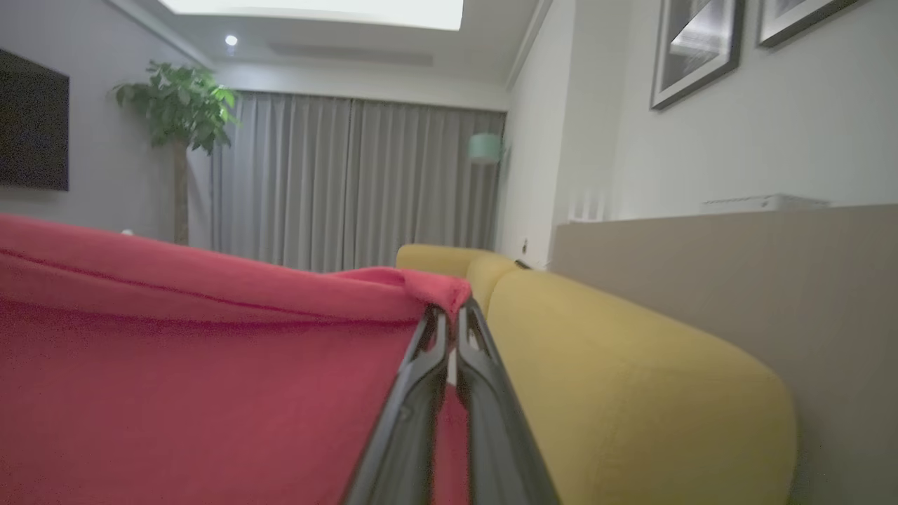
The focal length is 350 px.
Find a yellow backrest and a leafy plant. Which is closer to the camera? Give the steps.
Yellow backrest: at (659, 409), depth ≈ 44.1 cm
Leafy plant: at (185, 106), depth ≈ 252.9 cm
Comparison: 44.1 < 252.9
Answer: yellow backrest
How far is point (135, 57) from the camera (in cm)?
247.7
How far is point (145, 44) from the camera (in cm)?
254.5
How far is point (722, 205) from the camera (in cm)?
74.8
